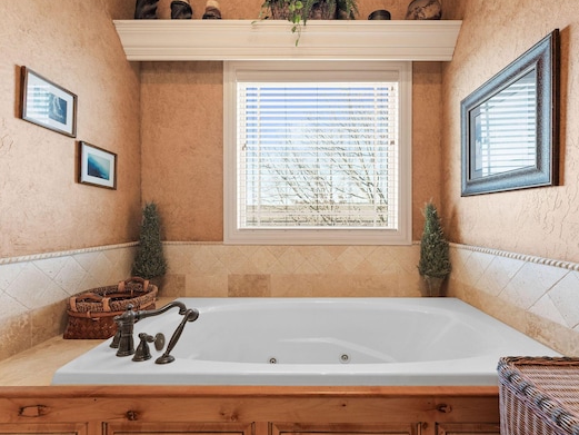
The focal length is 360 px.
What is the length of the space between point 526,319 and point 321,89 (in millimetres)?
1794

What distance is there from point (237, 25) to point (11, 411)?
84.4 inches

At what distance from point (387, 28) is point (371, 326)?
1.79 metres

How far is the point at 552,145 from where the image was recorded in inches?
50.3

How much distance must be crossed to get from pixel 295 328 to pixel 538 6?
6.22 feet

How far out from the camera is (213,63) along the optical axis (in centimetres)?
246

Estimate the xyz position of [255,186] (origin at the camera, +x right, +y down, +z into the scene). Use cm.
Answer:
(-23, -21, 248)

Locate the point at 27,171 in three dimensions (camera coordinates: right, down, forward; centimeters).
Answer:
(-107, -19, 156)

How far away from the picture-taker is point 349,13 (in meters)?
2.20

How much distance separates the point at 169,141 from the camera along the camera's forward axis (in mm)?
2501

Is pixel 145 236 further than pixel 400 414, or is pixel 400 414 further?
pixel 145 236

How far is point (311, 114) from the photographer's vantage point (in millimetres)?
2444

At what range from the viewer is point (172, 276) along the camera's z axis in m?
2.48

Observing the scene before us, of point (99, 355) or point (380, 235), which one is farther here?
point (380, 235)

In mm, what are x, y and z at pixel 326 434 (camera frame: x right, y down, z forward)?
(114, 663, 1112)

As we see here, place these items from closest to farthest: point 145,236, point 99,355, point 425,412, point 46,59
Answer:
point 425,412
point 99,355
point 46,59
point 145,236

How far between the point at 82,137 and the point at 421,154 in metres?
2.01

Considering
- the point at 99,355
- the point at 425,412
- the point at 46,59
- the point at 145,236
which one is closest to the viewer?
the point at 425,412

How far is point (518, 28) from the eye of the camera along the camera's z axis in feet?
4.96

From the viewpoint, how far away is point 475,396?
42.6 inches

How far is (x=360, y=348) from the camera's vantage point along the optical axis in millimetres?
2012

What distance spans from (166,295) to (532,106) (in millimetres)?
2303

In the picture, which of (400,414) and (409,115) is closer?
(400,414)
